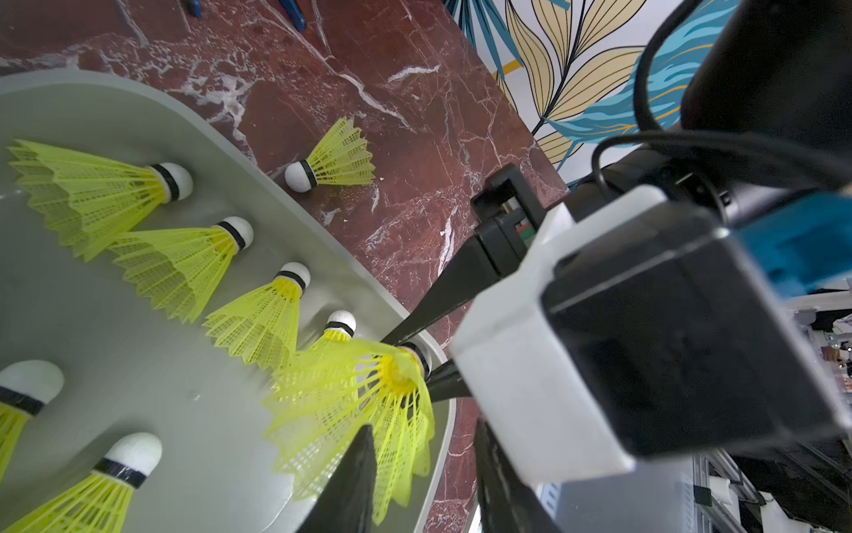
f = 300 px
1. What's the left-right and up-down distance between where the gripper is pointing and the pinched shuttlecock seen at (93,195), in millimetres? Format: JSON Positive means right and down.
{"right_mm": -192, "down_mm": -44}
